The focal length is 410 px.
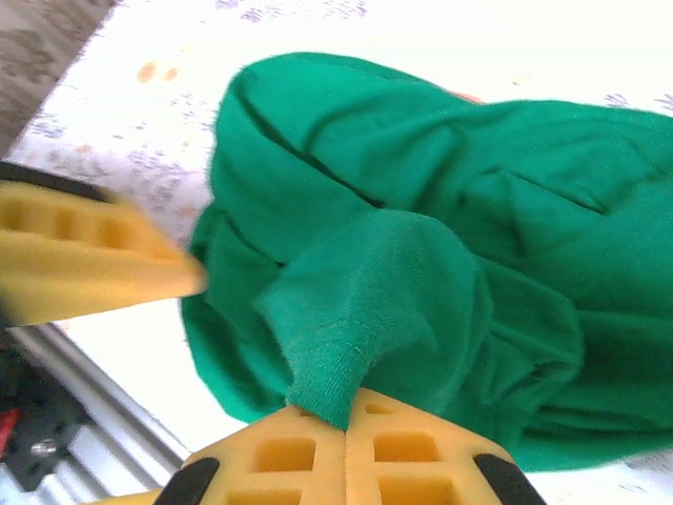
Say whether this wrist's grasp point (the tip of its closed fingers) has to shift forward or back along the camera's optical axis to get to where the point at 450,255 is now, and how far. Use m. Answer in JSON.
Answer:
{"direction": "forward", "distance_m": 0.049}

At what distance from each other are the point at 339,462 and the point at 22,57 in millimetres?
708

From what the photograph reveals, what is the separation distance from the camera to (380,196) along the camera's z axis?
0.843 feet

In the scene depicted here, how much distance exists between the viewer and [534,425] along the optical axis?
20.6 cm

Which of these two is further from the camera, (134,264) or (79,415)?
(79,415)

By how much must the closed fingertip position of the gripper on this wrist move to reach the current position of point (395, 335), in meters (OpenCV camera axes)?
(0.013, -0.015, 0.009)

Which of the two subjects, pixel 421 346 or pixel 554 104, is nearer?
pixel 421 346

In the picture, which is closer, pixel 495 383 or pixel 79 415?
pixel 495 383

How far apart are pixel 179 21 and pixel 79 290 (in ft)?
1.523

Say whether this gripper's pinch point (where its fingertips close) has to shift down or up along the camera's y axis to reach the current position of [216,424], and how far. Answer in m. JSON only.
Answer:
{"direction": "down", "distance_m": 0.086}

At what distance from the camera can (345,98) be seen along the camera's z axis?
27.4 centimetres

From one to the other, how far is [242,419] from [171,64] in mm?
390

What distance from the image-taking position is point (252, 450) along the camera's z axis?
6.6 centimetres

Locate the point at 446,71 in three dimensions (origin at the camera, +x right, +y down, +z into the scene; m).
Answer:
(0.085, -0.144, 0.326)

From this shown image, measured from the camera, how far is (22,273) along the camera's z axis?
0.114 meters

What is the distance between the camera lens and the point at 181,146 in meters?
0.401

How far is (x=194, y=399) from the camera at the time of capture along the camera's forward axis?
302 millimetres

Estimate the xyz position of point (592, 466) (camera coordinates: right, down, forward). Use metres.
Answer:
(0.124, 0.105, 0.199)

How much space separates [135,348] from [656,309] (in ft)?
1.166

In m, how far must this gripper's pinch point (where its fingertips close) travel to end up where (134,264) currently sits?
0.076

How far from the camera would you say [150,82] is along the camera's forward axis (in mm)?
456

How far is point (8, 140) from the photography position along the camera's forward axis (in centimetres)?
56.6

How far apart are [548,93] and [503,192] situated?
11.3 centimetres

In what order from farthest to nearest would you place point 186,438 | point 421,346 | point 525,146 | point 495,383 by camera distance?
point 186,438 → point 525,146 → point 495,383 → point 421,346

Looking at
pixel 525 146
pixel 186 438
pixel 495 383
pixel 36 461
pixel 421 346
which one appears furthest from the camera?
pixel 36 461

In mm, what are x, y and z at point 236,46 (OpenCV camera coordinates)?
(-108, -214, 426)

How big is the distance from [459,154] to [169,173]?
27.6cm
